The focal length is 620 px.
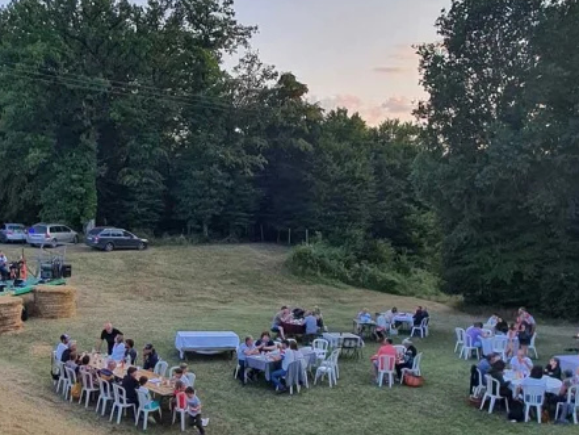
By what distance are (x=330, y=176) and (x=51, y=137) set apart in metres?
19.1

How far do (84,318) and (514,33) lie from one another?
20076 mm

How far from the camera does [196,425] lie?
36.0ft

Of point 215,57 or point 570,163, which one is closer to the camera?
point 570,163

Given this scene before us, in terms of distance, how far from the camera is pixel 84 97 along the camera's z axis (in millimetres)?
39089

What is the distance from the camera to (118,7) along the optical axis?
135 feet

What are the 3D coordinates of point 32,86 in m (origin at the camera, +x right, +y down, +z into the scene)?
(-15.77, -8.06, 37.21)

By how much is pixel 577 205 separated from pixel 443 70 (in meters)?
7.73

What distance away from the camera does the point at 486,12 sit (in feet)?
87.2

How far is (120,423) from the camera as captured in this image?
11.1 meters

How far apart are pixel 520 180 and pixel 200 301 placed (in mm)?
14092

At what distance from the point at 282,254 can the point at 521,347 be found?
2308 centimetres

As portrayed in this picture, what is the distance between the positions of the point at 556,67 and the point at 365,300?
41.5ft

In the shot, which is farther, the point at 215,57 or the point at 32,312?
the point at 215,57

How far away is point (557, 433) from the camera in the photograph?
1115cm

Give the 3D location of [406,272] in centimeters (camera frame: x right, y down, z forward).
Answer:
(742, 353, 4062)

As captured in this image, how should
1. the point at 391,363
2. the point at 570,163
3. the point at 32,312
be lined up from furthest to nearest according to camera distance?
1. the point at 570,163
2. the point at 32,312
3. the point at 391,363

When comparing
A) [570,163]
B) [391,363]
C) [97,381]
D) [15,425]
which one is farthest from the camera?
[570,163]

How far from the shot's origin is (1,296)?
1815 centimetres

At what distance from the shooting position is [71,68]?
3916cm

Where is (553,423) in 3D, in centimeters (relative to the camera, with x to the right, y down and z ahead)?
(474, 373, 1168)

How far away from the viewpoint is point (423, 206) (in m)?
48.9

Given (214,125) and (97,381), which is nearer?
(97,381)
